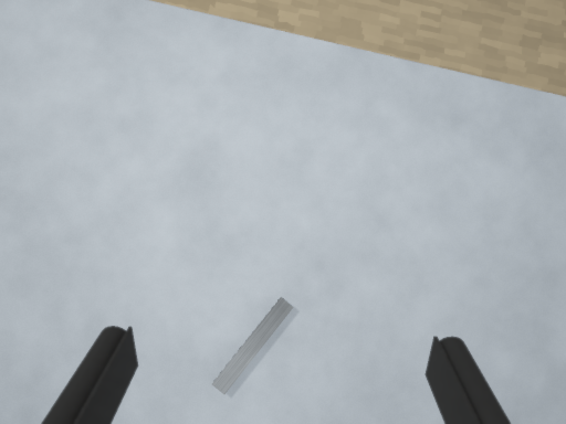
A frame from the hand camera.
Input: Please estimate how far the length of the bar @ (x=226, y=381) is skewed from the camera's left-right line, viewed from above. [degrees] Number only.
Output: 51
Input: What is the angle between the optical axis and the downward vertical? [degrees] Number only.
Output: 5
